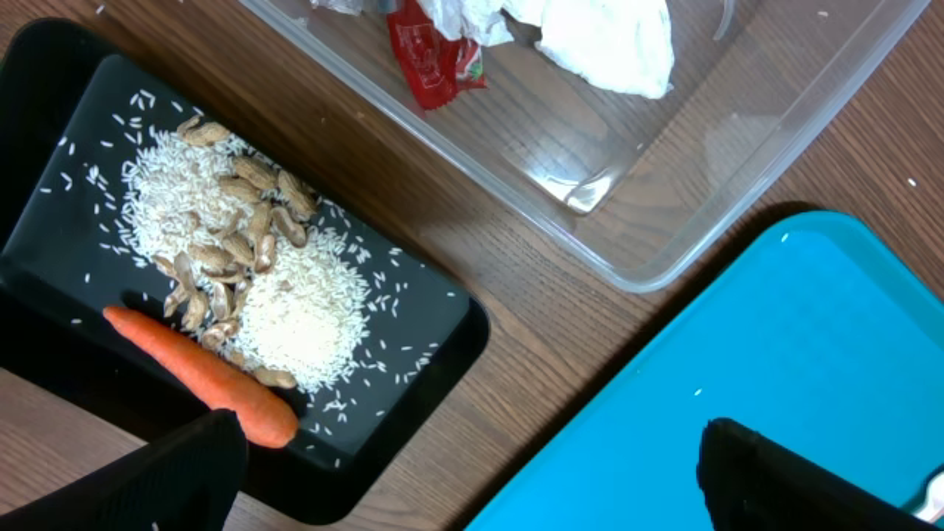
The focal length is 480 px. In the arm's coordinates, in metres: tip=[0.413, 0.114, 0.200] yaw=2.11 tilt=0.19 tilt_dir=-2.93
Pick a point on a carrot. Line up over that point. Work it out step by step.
Carrot: pixel (199, 375)
Spot straight below the gripper: (451, 230)
Error right in the image ≈ -0.154 m
Error up in the image ≈ -0.086 m
Image right, in the arm's axes = (cos(yaw), sin(yaw)) = (cos(2.11), sin(2.11)) = (-0.513, 0.858)
Image up, in the arm's axes = (-sin(yaw), cos(yaw)) = (-0.858, -0.513)
Move = error right × image right + error up × image up = -0.154 × (-0.513, 0.858) + (-0.086) × (-0.858, -0.513) = (0.153, -0.088) m
Target = tip + move = (0.413, 0.114) + (0.153, -0.088) = (0.566, 0.026) m
Distance to move = √(0.153² + (-0.088)²) = 0.177 m
Lined up already (within 0.02 m)? 0.177 ≥ 0.02, so no
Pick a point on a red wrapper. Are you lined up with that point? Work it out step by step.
Red wrapper: pixel (425, 53)
Spot straight below the gripper: (451, 230)
Error right in the image ≈ -0.014 m
Error up in the image ≈ 0.096 m
Image right, in the arm's axes = (cos(yaw), sin(yaw)) = (cos(2.11), sin(2.11)) = (-0.513, 0.858)
Image up, in the arm's axes = (-sin(yaw), cos(yaw)) = (-0.858, -0.513)
Move = error right × image right + error up × image up = -0.014 × (-0.513, 0.858) + 0.096 × (-0.858, -0.513) = (-0.075, -0.061) m
Target = tip + move = (0.413, 0.114) + (-0.075, -0.061) = (0.338, 0.053) m
Distance to move = √((-0.075)² + (-0.061)²) = 0.097 m
Lined up (within 0.02 m)? 0.097 ≥ 0.02, so no
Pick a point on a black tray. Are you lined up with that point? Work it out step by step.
Black tray: pixel (428, 354)
Spot straight below the gripper: (451, 230)
Error right in the image ≈ -0.015 m
Error up in the image ≈ -0.082 m
Image right, in the arm's axes = (cos(yaw), sin(yaw)) = (cos(2.11), sin(2.11)) = (-0.513, 0.858)
Image up, in the arm's axes = (-sin(yaw), cos(yaw)) = (-0.858, -0.513)
Move = error right × image right + error up × image up = -0.015 × (-0.513, 0.858) + (-0.082) × (-0.858, -0.513) = (0.078, 0.029) m
Target = tip + move = (0.413, 0.114) + (0.078, 0.029) = (0.491, 0.143) m
Distance to move = √(0.078² + 0.029²) = 0.083 m
Lined up (within 0.02 m)? 0.083 ≥ 0.02, so no
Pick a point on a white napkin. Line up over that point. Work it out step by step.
White napkin: pixel (605, 36)
Spot straight below the gripper: (451, 230)
Error right in the image ≈ 0.080 m
Error up in the image ≈ 0.108 m
Image right, in the arm's axes = (cos(yaw), sin(yaw)) = (cos(2.11), sin(2.11)) = (-0.513, 0.858)
Image up, in the arm's axes = (-sin(yaw), cos(yaw)) = (-0.858, -0.513)
Move = error right × image right + error up × image up = 0.080 × (-0.513, 0.858) + 0.108 × (-0.858, -0.513) = (-0.134, 0.013) m
Target = tip + move = (0.413, 0.114) + (-0.134, 0.013) = (0.279, 0.127) m
Distance to move = √((-0.134)² + 0.013²) = 0.135 m
Lined up already (within 0.02 m)? 0.135 ≥ 0.02, so no
